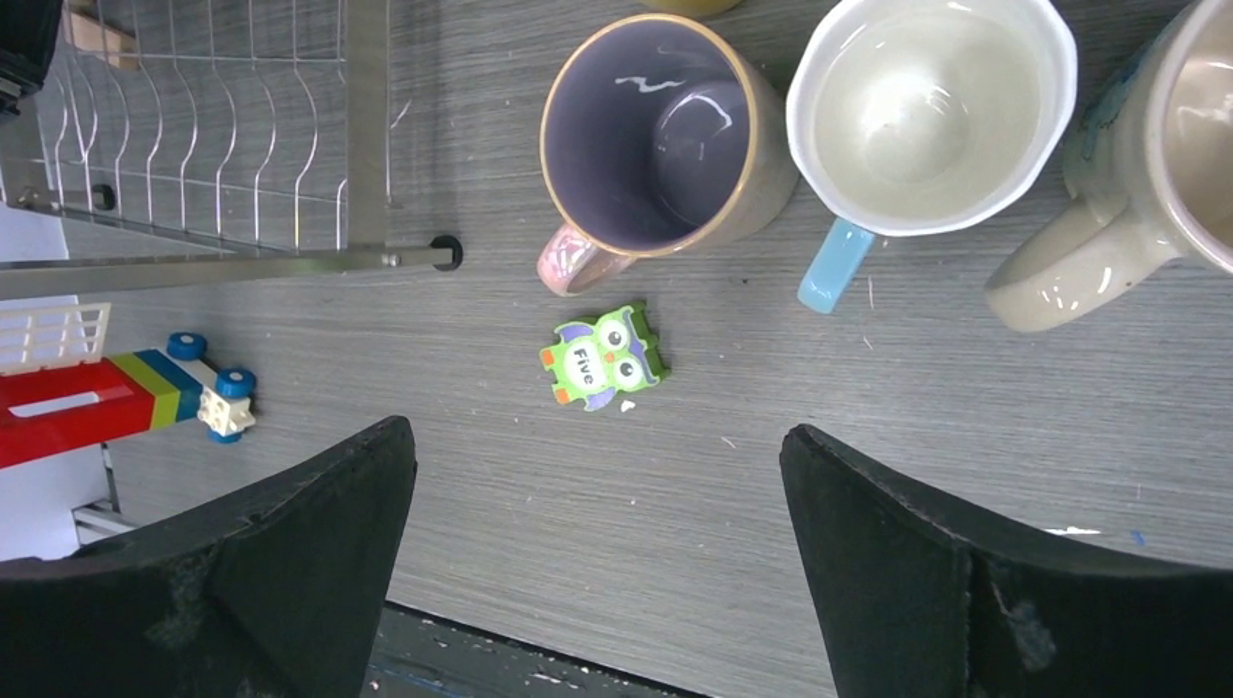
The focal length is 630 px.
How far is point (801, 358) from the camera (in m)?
0.34
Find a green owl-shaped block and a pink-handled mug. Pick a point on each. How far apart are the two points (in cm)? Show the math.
Green owl-shaped block: pixel (601, 362), depth ≈ 36.9 cm
Pink-handled mug: pixel (665, 160), depth ≈ 34.0 cm
Gap across the image ≈ 11.5 cm
Depth gap = 36.9 − 34.0 = 2.9 cm
Straight-line distance = √(gap across the image² + depth gap²) = √(11.5² + 2.9²) = 11.9 cm
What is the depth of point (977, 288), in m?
0.30
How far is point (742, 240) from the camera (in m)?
0.34
